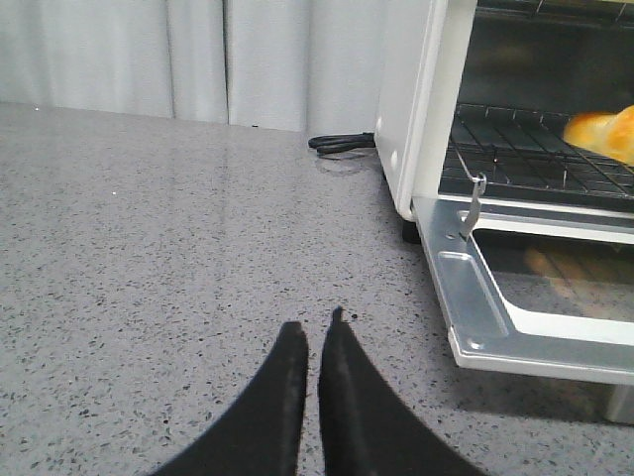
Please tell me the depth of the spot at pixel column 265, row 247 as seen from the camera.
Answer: Around 342 millimeters.
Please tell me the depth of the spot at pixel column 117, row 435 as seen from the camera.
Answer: Around 191 millimeters.
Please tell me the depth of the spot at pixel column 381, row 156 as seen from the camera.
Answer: Around 446 millimeters.
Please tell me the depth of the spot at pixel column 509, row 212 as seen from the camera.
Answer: Around 334 millimeters.
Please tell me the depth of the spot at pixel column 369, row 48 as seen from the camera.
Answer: Around 620 millimeters.
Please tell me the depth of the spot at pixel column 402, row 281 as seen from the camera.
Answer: Around 316 millimeters.
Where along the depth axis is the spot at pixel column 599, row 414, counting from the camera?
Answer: About 223 millimeters from the camera.
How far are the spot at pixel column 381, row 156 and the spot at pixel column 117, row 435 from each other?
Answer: About 322 millimeters apart.
